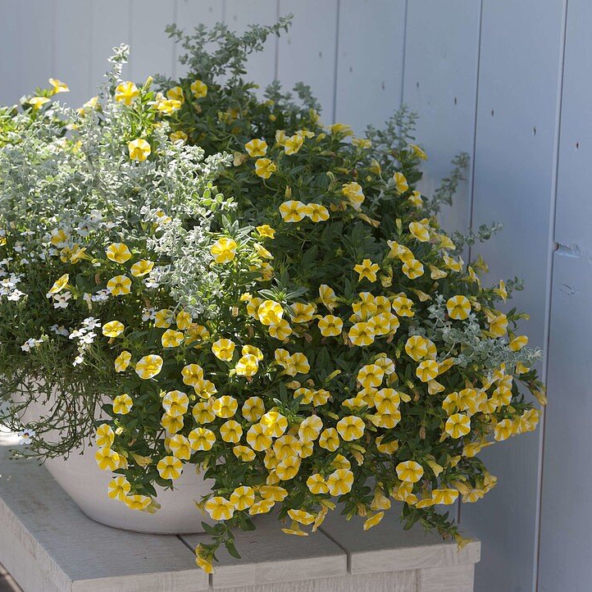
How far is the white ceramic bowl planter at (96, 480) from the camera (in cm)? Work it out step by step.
Endpoints: (22, 417), (201, 498)
Physical size ≈ 21.6 cm
Size in pixels = sqrt((201 - 22)^2 + (498 - 417)^2) = 196 px
Focal length ≈ 2240 px
Distance from the camera = focal length * physical size / size in pixels = 2240 * 21.6 / 196 = 246.9 cm
